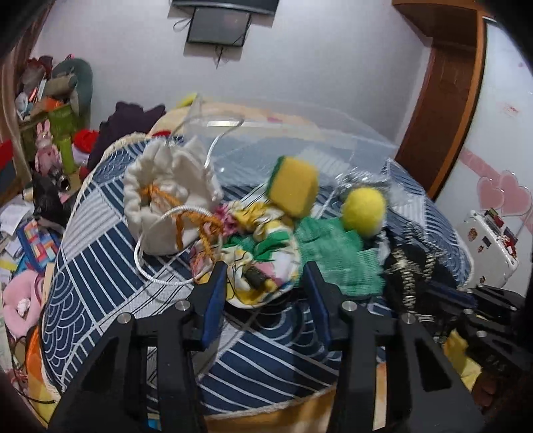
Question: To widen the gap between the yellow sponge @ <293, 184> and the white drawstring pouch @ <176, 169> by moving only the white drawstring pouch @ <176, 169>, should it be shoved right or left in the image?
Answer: left

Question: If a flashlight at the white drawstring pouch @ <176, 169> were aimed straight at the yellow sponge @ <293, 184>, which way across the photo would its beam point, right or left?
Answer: right

